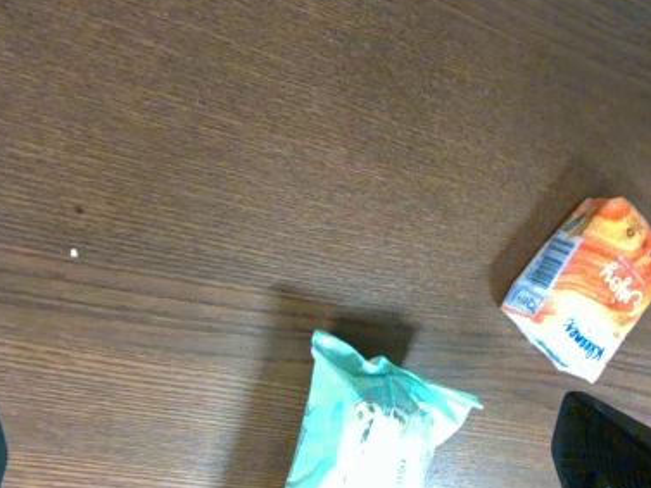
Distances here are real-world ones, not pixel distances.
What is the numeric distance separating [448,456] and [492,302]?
0.264 feet

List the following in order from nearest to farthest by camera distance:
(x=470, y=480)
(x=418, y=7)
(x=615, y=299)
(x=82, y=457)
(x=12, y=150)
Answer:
(x=12, y=150)
(x=82, y=457)
(x=418, y=7)
(x=615, y=299)
(x=470, y=480)

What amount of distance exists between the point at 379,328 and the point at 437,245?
47mm

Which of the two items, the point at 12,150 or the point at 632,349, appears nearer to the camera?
the point at 12,150

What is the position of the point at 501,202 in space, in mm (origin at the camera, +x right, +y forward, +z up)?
(83, 274, 20)

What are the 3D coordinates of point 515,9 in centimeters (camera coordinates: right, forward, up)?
(8.6, 26.0, 10.7)

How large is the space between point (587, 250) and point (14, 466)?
263 millimetres

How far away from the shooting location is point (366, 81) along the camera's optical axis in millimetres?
239

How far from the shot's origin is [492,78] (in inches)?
10.29

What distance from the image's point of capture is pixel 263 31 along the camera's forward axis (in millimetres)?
219

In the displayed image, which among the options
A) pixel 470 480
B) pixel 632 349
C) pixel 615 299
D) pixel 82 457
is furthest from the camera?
pixel 632 349

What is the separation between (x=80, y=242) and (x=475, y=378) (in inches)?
7.75

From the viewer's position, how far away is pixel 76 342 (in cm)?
21.2

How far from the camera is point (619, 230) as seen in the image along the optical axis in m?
0.27

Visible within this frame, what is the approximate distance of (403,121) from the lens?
24.8cm

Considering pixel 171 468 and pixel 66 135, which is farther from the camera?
pixel 171 468

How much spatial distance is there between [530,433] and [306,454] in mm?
136

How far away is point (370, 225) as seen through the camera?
251 mm

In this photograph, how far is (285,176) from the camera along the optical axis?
0.23 metres

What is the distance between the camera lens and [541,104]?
10.76 inches

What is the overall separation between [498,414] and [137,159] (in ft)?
0.71

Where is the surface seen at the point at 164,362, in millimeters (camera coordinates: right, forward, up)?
(-66, 227, -49)

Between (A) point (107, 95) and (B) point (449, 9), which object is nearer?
(A) point (107, 95)
